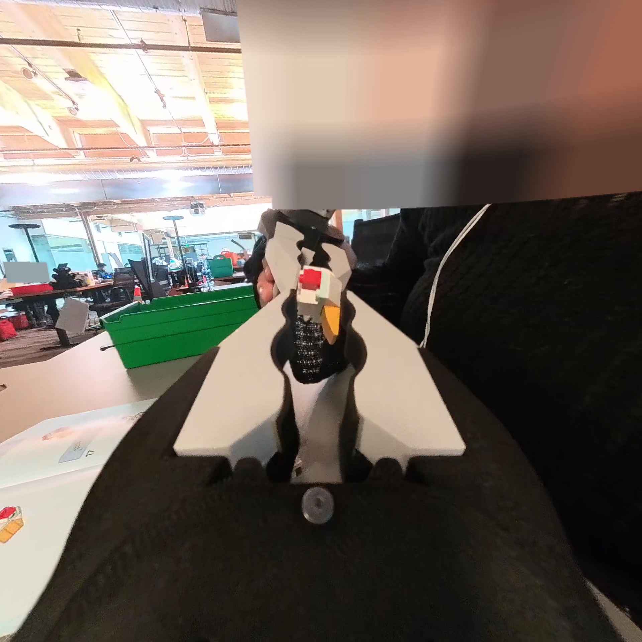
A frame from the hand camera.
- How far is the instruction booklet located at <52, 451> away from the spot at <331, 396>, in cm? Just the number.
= 28.9
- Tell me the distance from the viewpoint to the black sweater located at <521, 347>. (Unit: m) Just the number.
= 0.167
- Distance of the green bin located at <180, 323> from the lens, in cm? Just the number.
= 50.0
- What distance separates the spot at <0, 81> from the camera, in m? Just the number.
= 3.412
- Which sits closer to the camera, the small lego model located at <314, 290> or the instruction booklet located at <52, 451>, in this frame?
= small lego model
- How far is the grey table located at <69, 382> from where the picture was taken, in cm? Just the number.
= 46.8
